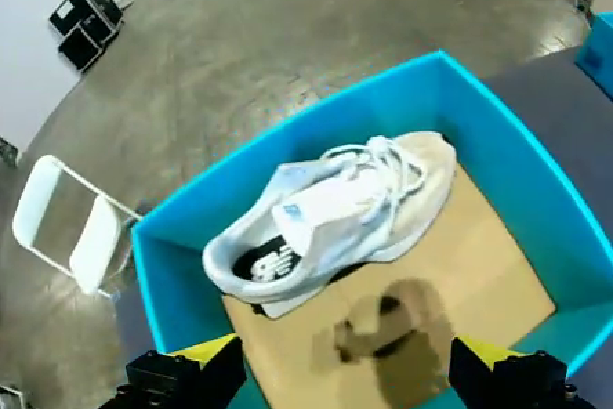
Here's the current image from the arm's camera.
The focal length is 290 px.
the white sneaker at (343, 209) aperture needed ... 104 mm
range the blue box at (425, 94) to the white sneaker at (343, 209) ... 161 mm
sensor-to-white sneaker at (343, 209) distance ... 260 mm
